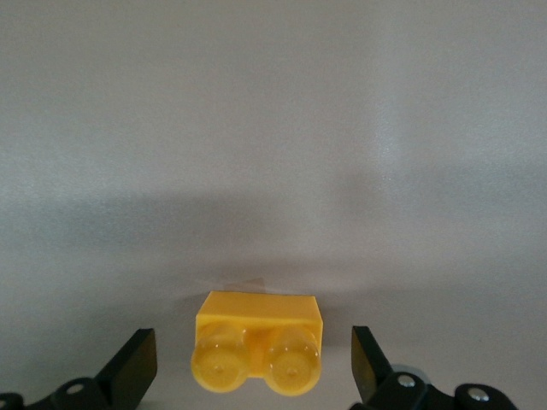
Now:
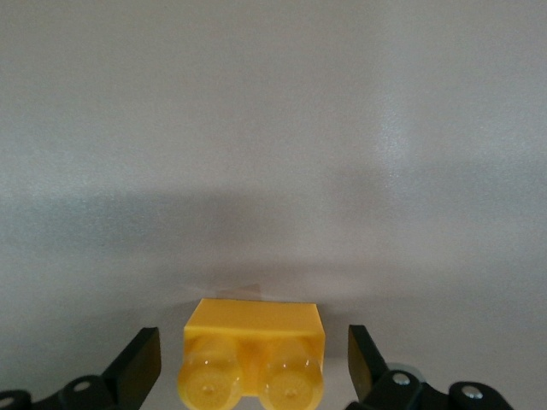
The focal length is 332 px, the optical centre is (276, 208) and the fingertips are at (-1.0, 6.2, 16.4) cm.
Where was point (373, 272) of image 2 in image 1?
[367, 267]
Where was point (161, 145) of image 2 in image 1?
[173, 151]
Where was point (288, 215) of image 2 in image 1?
[289, 215]
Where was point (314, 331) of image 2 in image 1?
[313, 320]
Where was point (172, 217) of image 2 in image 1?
[183, 216]
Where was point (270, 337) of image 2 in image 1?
[273, 324]
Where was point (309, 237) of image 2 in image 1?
[309, 235]
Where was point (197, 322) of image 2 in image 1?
[207, 311]
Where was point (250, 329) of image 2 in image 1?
[256, 317]
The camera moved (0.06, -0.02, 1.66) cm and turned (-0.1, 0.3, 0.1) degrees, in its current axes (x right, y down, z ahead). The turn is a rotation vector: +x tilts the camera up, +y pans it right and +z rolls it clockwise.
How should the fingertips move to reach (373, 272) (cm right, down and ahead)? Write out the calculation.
In image 1: (367, 267)
Lens distortion: small
Corrected for the turn = (367, 267) rotated by (0.1, -0.3, -0.1) degrees = (365, 266)
Disparity in x = 365 - 373 = -8 px, too small to triangulate
Depth: about 18.1 cm
Right of the camera = (x - centre x) * depth / focal length = (373 - 276) * 18.1 / 332 = 5.3 cm
Down from the camera = (y - centre y) * depth / focal length = (272 - 208) * 18.1 / 332 = 3.5 cm
From the fingertips = (right, down, depth) - fingertips = (5.3, 3.5, 18.1) - (-1.0, 6.2, 16.4) = (6.3, -2.7, 1.7) cm
Would closing now pinch that exact spot? no
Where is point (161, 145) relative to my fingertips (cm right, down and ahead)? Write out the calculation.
In image 1: (173, 151)
Lens distortion: small, but the shift is too small to rely on once the turn is undone
Depth: about 17.3 cm
Right of the camera = (x - centre x) * depth / focal length = (161 - 276) * 17.3 / 332 = -6.0 cm
Down from the camera = (y - centre y) * depth / focal length = (145 - 208) * 17.3 / 332 = -3.3 cm
From the fingertips = (right, down, depth) - fingertips = (-6.0, -3.3, 17.3) - (-1.0, 6.2, 16.4) = (-5.0, -9.5, 0.9) cm
Would closing now pinch that exact spot? no
